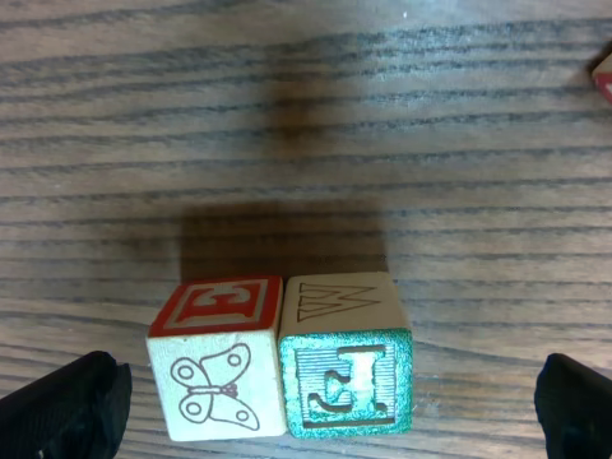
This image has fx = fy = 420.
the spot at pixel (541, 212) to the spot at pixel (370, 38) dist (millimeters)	66
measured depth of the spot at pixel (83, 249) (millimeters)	119
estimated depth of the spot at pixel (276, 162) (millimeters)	110
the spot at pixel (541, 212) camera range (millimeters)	112
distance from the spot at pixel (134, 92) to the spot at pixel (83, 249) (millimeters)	47
